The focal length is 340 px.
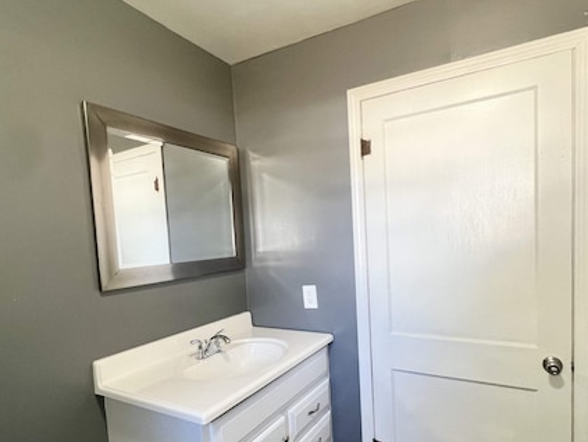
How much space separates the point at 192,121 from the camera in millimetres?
1865

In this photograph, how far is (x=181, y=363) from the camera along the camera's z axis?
149 cm

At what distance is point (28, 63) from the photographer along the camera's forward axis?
126 centimetres

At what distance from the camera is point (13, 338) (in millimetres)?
1090

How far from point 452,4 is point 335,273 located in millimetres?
1305

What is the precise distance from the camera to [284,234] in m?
1.96

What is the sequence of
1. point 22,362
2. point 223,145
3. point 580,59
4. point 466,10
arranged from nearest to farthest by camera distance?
point 22,362, point 580,59, point 466,10, point 223,145

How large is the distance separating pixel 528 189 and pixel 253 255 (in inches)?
55.5

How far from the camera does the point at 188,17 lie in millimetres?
1735

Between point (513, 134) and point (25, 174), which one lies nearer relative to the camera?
point (25, 174)

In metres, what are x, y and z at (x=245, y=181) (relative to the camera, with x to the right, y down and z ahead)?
(-0.29, -0.22, 2.11)

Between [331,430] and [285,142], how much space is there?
1.62 m

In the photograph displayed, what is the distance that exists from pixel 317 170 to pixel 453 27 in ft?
2.79

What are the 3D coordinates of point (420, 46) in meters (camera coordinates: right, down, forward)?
(0.58, -0.77, 1.65)

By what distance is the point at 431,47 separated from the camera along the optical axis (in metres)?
1.62

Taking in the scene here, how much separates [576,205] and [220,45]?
1.83m

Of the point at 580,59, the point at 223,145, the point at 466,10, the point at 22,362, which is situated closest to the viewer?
the point at 22,362

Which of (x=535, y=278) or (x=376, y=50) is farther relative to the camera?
(x=376, y=50)

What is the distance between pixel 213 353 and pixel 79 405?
57 cm

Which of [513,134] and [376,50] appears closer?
[513,134]

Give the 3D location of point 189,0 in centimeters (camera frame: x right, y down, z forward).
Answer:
(-44, -93, 163)

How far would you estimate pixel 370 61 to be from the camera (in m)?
1.77

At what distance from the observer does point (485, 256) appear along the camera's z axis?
1.43 meters
